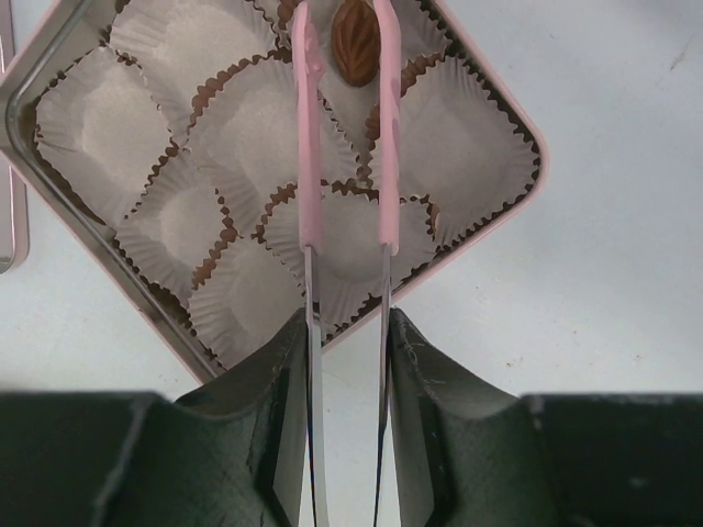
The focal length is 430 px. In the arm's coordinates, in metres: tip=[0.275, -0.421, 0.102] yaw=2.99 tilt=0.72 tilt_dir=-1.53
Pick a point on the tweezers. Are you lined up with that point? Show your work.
Tweezers: pixel (309, 65)
Going straight down, the gripper lands at: (372, 280)
Offset right in the image ≈ -0.018 m
Offset up in the image ≈ 0.088 m
Image right, in the arm's axes = (cos(yaw), sin(yaw)) = (cos(2.99), sin(2.99)) = (-0.989, 0.151)
Image up, in the arm's axes = (-sin(yaw), cos(yaw)) = (-0.151, -0.989)
Move = offset right · image right + offset up · image up = -0.018 · (-0.989, 0.151) + 0.088 · (-0.151, -0.989) = (0.005, -0.090) m
Goal = tip + move = (0.275, -0.421) + (0.005, -0.090) = (0.280, -0.511) m
Distance to move = √(0.005² + (-0.090)²) = 0.090 m
Lined up (within 0.02 m)? 0.090 ≥ 0.02, so no
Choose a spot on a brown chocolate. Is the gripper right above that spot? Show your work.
Brown chocolate: pixel (355, 24)
Going straight down, the gripper lands at: (372, 280)
Offset right in the image ≈ -0.006 m
Offset up in the image ≈ 0.114 m
Image right, in the arm's axes = (cos(yaw), sin(yaw)) = (cos(2.99), sin(2.99)) = (-0.989, 0.151)
Image up, in the arm's axes = (-sin(yaw), cos(yaw)) = (-0.151, -0.989)
Move = offset right · image right + offset up · image up = -0.006 · (-0.989, 0.151) + 0.114 · (-0.151, -0.989) = (-0.011, -0.114) m
Goal = tip + move = (0.275, -0.421) + (-0.011, -0.114) = (0.264, -0.535) m
Distance to move = √((-0.011)² + (-0.114)²) = 0.115 m
Lined up (within 0.02 m)? 0.115 ≥ 0.02, so no
